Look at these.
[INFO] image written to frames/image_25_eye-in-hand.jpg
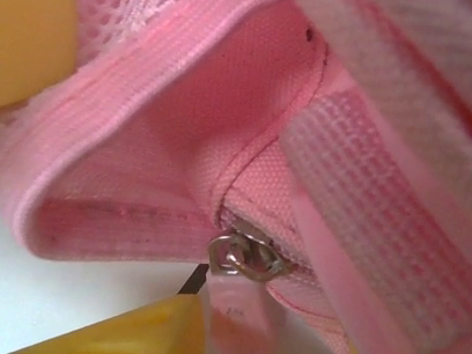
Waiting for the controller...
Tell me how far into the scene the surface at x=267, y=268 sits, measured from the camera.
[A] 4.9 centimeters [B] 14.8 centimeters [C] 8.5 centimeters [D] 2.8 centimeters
[C] 8.5 centimeters

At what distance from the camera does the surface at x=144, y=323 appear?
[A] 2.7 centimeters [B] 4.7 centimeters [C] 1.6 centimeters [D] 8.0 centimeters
[D] 8.0 centimeters

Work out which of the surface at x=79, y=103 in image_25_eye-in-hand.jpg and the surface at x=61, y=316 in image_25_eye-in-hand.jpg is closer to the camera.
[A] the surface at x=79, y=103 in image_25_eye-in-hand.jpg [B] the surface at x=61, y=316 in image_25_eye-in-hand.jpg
[A] the surface at x=79, y=103 in image_25_eye-in-hand.jpg

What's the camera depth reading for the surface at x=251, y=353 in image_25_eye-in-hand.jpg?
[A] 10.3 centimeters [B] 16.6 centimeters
[A] 10.3 centimeters

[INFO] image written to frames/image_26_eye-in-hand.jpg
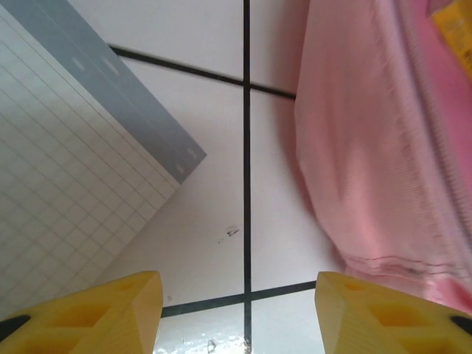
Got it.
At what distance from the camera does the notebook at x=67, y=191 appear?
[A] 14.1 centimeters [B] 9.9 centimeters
[B] 9.9 centimeters

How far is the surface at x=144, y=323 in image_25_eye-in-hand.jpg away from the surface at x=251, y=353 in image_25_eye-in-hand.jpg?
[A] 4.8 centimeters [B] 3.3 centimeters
[B] 3.3 centimeters

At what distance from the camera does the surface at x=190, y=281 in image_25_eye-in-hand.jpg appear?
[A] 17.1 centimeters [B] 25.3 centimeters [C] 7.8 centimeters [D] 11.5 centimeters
[D] 11.5 centimeters

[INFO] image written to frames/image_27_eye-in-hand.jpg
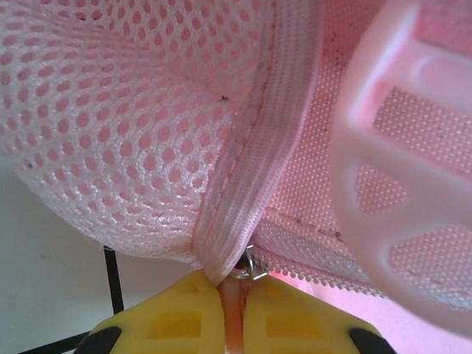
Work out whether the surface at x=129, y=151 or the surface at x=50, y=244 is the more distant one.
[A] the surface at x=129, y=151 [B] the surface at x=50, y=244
[B] the surface at x=50, y=244

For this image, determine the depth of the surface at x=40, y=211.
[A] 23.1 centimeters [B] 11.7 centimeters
[B] 11.7 centimeters

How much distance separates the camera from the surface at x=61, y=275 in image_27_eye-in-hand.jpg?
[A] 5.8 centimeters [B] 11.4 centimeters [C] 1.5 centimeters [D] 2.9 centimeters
[B] 11.4 centimeters

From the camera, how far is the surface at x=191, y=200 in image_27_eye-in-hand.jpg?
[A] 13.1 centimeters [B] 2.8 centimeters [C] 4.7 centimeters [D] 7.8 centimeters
[D] 7.8 centimeters

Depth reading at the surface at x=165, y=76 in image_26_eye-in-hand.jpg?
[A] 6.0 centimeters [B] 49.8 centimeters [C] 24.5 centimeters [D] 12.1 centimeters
[D] 12.1 centimeters

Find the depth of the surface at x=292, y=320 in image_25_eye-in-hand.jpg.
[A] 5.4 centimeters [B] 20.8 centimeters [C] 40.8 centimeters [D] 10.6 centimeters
[D] 10.6 centimeters

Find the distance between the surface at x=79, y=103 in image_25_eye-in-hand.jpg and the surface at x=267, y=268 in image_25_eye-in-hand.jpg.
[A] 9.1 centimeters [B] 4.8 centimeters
[B] 4.8 centimeters

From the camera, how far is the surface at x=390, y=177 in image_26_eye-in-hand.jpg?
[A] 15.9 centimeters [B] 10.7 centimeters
[B] 10.7 centimeters

